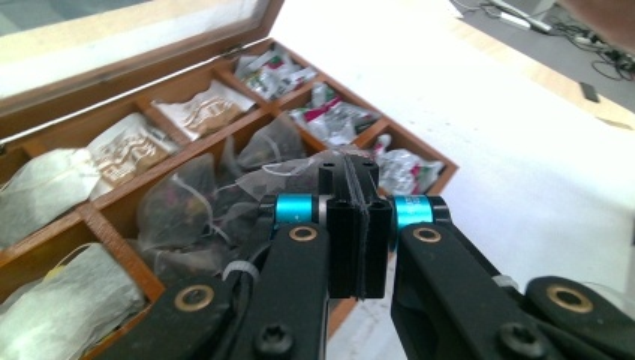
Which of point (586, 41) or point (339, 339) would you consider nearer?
point (339, 339)

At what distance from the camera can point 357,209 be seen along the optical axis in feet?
0.292

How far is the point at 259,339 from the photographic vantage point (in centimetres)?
4.8

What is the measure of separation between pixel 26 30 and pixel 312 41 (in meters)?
0.298

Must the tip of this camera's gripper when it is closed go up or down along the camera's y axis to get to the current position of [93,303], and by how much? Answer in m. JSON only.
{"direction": "down", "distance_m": 0.045}

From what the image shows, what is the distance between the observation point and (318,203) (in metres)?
0.095

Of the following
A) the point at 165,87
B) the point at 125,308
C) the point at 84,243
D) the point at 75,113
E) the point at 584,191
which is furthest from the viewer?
the point at 584,191

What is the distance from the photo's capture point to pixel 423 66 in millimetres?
410

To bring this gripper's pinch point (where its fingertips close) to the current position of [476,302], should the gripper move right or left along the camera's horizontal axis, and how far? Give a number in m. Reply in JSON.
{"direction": "right", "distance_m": 0.018}

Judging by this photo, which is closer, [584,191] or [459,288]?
[459,288]

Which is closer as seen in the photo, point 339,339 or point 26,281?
point 26,281

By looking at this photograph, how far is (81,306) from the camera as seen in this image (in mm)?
136

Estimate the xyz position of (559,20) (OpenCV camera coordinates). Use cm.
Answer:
(191.0, -126.1, 254.8)

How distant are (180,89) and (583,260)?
0.353 m

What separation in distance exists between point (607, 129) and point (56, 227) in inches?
22.06

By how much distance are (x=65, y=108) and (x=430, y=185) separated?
23.3 centimetres

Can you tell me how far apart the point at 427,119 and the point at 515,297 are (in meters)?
0.307

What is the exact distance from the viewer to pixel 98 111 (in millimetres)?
200

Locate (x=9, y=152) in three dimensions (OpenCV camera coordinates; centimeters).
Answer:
(-16.5, -1.5, 17.3)

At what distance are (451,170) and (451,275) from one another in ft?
0.607

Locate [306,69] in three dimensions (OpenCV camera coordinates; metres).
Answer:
(-0.009, -0.090, 0.267)

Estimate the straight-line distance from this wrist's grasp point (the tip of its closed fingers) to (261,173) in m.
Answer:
0.090

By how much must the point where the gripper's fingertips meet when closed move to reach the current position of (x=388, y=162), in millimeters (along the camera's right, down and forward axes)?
(40, -19, 112)

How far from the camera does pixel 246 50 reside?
0.270 m

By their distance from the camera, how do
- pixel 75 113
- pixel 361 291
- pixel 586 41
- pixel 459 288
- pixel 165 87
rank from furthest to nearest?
pixel 586 41, pixel 165 87, pixel 75 113, pixel 361 291, pixel 459 288

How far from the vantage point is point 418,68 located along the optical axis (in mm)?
406

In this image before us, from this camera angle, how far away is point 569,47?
231.1cm
